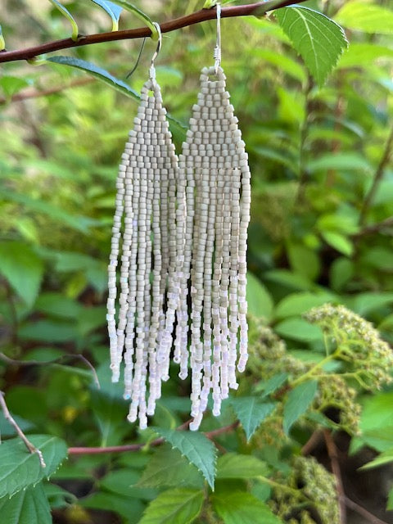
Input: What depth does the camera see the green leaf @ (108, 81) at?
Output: 19.8 cm
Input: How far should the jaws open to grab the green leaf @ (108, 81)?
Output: 2.0 cm
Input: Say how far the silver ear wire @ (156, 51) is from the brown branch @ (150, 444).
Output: 10.7 cm
